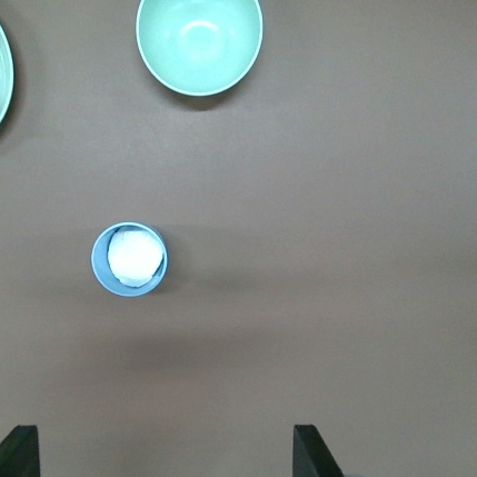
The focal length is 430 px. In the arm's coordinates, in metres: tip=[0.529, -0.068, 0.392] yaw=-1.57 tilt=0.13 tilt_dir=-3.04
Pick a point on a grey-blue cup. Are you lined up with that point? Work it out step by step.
Grey-blue cup: pixel (160, 272)
Going straight down, the gripper lands at: (182, 251)
Gap right in the image ~ -0.024 m
Gap up in the image ~ -0.015 m
Image right, in the arm's axes = (cos(yaw), sin(yaw)) = (cos(-1.57), sin(-1.57)) = (0.001, -1.000)
Image up, in the arm's axes = (-sin(yaw), cos(yaw)) = (1.000, 0.001)
Move = gap right * image right + gap up * image up = -0.024 * (0.001, -1.000) + (-0.015) * (1.000, 0.001) = (-0.015, 0.024) m
Goal = tip + move = (0.529, -0.068) + (-0.015, 0.024) = (0.514, -0.044) m
Distance to move = sqrt((-0.015)**2 + 0.024**2) = 0.028 m
Lined up (within 0.02 m)? 0.028 >= 0.02, so no
